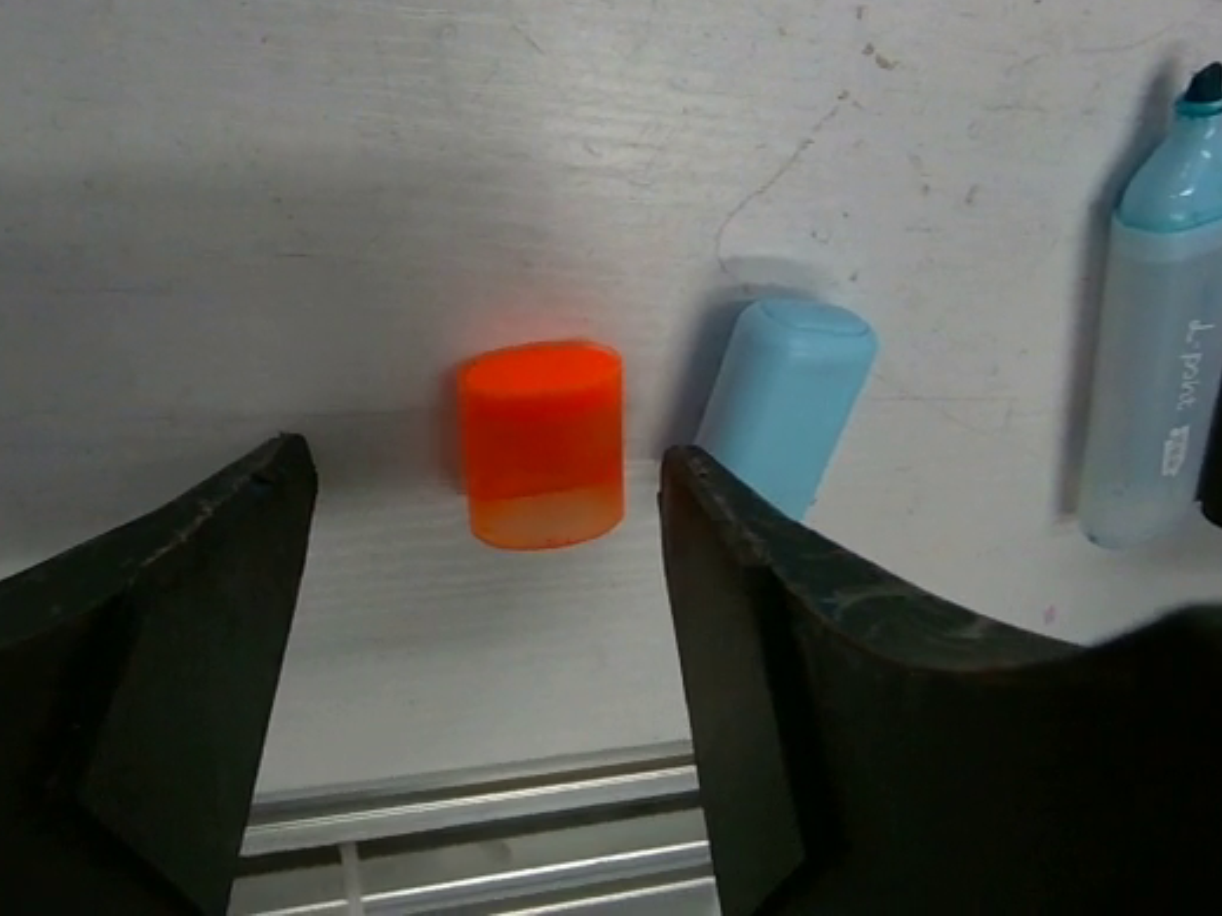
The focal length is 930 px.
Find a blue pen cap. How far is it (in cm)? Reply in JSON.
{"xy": [797, 363], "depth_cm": 14.4}
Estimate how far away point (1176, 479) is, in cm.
18.4
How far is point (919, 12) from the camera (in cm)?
13.8
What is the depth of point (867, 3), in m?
0.14
